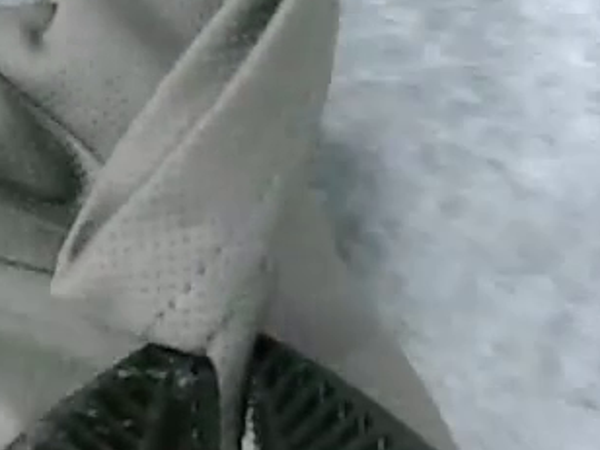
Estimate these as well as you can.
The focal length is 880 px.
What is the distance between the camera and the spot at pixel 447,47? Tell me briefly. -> The estimated depth of the spot at pixel 447,47 from the camera is 18.2cm.
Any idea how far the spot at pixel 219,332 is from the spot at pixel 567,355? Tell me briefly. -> The spot at pixel 219,332 and the spot at pixel 567,355 sit about 8.7cm from each other.
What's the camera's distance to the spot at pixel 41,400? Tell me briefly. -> From the lens, the spot at pixel 41,400 is about 15.0cm away.
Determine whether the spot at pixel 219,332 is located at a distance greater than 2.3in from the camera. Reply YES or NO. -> YES
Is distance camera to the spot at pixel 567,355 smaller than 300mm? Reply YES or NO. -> YES
